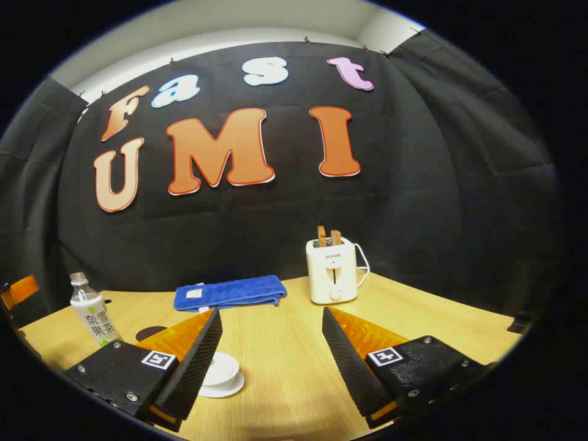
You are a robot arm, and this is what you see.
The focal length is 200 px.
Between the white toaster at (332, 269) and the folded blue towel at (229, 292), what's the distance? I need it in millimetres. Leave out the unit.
343
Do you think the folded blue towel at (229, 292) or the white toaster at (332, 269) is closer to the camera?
white toaster
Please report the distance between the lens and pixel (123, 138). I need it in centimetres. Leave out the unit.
52.7
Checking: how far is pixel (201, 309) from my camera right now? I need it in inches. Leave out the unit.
18.7
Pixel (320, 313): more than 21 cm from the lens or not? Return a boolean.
True
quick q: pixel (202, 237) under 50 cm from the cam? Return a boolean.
False
